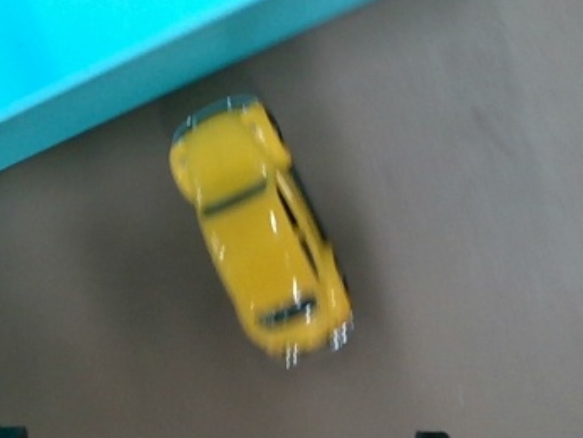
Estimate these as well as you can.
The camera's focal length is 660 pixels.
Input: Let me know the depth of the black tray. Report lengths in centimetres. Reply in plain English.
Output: I can't spot any black tray.
